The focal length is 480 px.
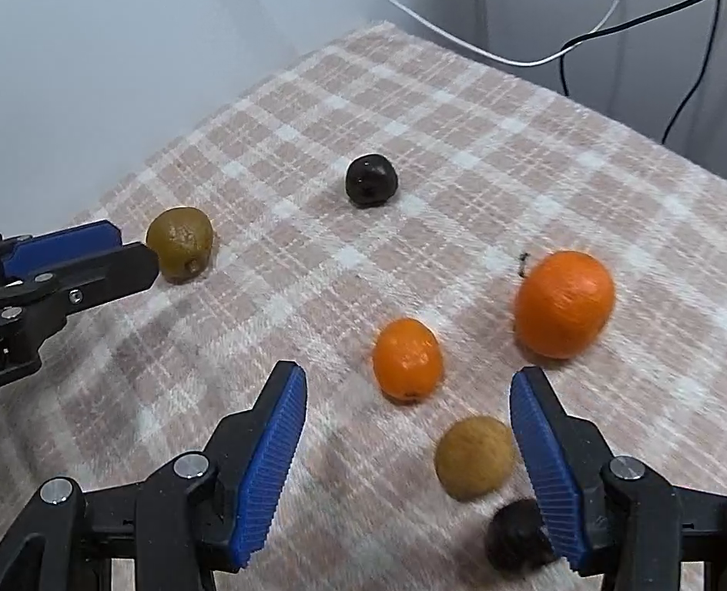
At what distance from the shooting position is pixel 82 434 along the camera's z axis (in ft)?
0.583

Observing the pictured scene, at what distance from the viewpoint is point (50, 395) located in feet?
0.627

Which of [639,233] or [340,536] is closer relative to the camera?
[340,536]

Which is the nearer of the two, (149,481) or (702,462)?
(149,481)

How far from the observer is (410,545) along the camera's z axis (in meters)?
0.138

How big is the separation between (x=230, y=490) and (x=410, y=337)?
0.094 m

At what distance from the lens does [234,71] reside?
291mm

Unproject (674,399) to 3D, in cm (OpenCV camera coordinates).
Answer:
(11.1, 4.0, 14.2)

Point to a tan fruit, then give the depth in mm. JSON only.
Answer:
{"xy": [474, 456], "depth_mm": 133}

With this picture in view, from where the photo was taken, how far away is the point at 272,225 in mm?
225

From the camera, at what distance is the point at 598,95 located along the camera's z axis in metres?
0.377

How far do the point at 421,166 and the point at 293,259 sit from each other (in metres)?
0.079

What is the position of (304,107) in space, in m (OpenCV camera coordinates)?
(-0.038, -0.115, 0.275)

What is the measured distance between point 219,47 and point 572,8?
30.0 cm

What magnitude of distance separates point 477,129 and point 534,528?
195 mm

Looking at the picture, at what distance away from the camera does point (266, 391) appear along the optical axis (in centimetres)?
10.9

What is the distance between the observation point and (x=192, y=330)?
19.9 centimetres

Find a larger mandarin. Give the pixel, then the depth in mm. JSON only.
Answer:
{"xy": [564, 302], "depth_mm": 141}

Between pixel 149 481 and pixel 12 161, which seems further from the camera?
pixel 12 161
